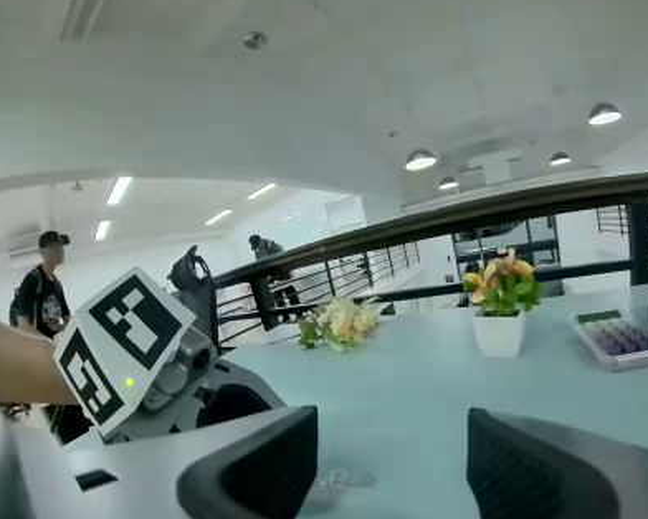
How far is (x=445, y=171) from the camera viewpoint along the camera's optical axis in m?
5.489

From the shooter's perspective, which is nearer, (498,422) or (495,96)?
(498,422)

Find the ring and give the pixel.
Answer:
(333, 478)

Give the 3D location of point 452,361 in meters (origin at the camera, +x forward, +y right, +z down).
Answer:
(0.319, 0.187, 0.153)

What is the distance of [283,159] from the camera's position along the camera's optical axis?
3.401 meters

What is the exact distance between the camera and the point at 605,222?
3378mm

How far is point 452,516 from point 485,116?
17.891 feet

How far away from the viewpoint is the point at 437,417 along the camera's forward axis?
0.217 m

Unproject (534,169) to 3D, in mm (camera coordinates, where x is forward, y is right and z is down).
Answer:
(4316, 4649, -2286)

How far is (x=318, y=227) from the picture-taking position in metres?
5.748

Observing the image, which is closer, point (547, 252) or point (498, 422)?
point (498, 422)

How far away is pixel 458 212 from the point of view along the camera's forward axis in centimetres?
59.9

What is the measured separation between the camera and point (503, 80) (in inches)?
114.00

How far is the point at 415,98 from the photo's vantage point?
11.625 feet

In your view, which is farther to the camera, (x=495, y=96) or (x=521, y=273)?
(x=495, y=96)

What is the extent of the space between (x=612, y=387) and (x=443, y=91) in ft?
15.069

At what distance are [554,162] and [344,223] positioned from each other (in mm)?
5023

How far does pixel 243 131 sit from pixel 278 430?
132.09 inches
